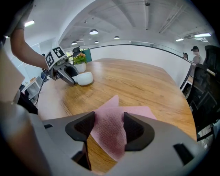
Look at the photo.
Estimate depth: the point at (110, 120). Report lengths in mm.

About 95 millimetres

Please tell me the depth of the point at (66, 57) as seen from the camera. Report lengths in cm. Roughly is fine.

About 18 centimetres

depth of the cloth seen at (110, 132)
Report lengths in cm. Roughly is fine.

About 8 centimetres

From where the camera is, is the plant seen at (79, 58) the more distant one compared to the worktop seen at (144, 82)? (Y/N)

Y

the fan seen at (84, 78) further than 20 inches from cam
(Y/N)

N

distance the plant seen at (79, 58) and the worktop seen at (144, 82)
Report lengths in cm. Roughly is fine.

About 43 centimetres

